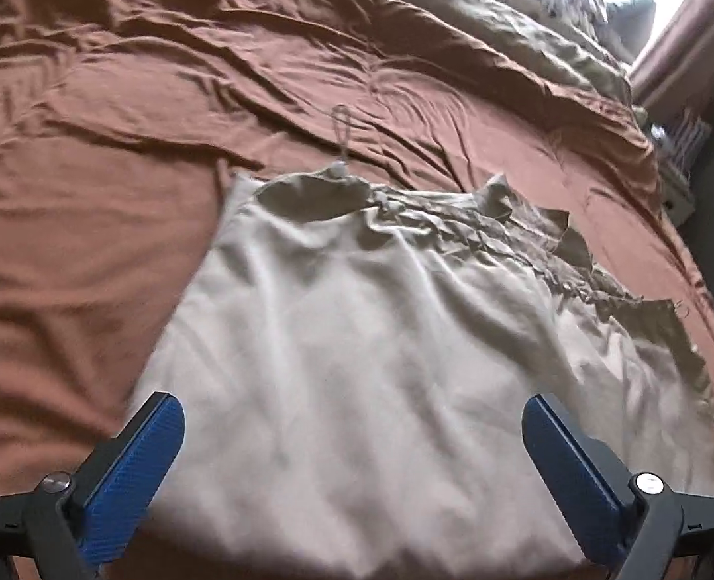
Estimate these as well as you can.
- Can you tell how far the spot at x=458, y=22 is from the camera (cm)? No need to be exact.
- Roughly 81 cm from the viewpoint.
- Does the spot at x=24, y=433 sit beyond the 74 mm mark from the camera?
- yes
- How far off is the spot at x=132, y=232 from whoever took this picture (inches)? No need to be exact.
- It's roughly 10 in from the lens.
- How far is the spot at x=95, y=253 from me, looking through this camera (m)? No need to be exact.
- 0.24 m from the camera.
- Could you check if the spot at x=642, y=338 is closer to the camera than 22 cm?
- no
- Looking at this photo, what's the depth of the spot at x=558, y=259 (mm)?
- That's 447 mm.
